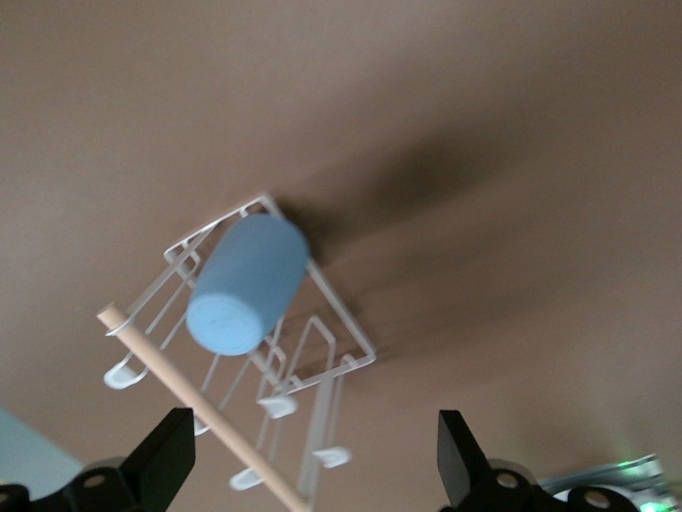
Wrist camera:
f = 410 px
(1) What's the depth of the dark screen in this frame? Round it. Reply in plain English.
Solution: This photo doesn't show any dark screen.
